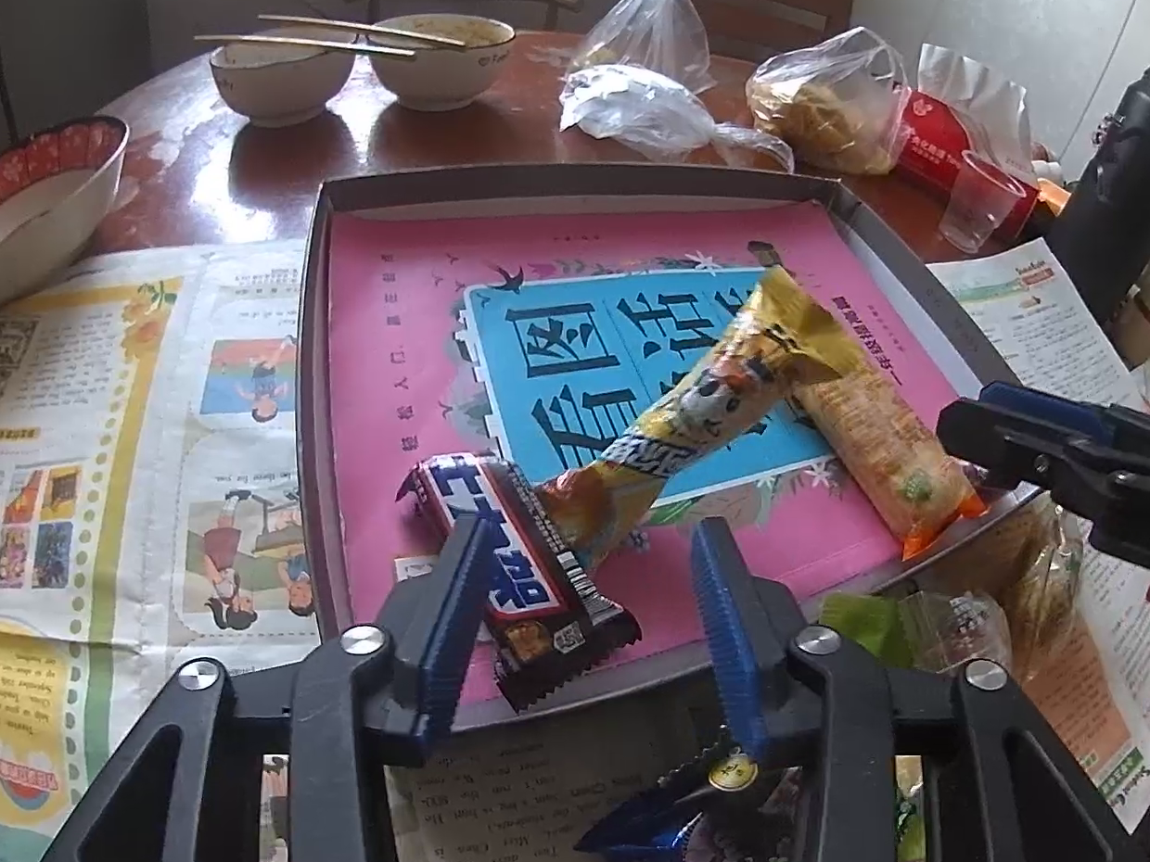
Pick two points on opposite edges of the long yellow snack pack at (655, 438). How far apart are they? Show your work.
Real size ≈ 9.9 cm
Opposite edges: (551, 518), (825, 310)
Size in pixels = √((825 - 551)² + (518 - 310)²) = 344 px
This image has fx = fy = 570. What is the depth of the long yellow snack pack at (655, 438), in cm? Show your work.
Distance = focal length × real size / size in pixels = 570 × 9.9 / 344 = 16.4 cm
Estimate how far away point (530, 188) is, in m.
0.272
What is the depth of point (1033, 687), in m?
0.166
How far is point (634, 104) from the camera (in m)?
0.349
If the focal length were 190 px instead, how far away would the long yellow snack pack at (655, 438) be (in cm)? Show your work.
Distance = focal length × real size / size in pixels = 190 × 9.9 / 344 = 5.5 cm
